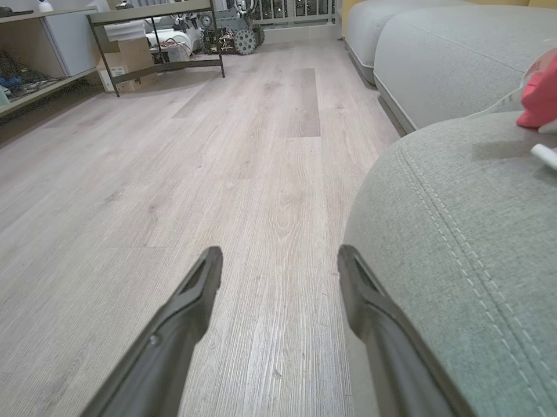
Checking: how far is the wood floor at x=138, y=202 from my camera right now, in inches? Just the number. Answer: 34.4
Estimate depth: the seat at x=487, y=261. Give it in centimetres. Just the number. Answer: 15.7
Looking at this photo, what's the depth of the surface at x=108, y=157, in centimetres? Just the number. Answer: 115.7
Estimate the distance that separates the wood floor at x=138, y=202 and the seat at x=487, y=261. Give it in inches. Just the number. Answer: 35.3
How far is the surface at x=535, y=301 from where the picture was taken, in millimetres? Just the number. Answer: 132
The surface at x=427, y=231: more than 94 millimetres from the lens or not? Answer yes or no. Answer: yes
